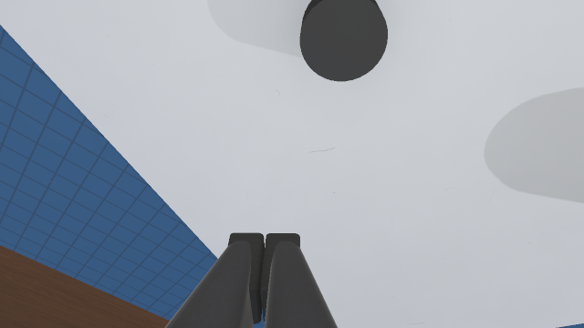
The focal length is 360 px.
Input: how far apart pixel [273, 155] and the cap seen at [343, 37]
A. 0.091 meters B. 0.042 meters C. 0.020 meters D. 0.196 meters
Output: A
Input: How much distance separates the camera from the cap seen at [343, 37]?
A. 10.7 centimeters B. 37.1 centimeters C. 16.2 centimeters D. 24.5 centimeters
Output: C
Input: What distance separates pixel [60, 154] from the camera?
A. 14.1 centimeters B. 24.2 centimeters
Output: B
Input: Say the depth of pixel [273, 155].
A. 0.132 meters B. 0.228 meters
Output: B
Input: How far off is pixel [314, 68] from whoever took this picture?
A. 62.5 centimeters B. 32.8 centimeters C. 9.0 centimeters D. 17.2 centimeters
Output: D
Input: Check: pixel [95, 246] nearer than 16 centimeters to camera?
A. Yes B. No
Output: B
